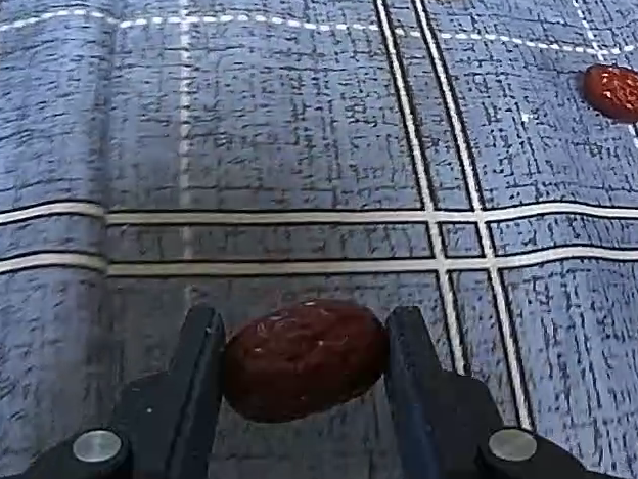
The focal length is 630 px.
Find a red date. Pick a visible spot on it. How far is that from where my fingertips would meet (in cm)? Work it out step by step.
Where the fingertips would meet: at (304, 324), depth ≈ 13.1 cm
Red date: at (316, 355), depth ≈ 11.0 cm
Ahead = object depth - fingertip depth = 11.0 - 13.1 = -2.1 cm
Right of the fingertips ≈ 0.2 cm
Down from the fingertips ≈ 0.1 cm
Distance = sqrt(ahead^2 + right^2 + down^2) = sqrt((-2.1)^2 + 0.2^2 + 0.1^2) = 2.1 cm
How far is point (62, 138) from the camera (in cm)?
17.5
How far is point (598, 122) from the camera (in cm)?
20.7
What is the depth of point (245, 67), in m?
0.197
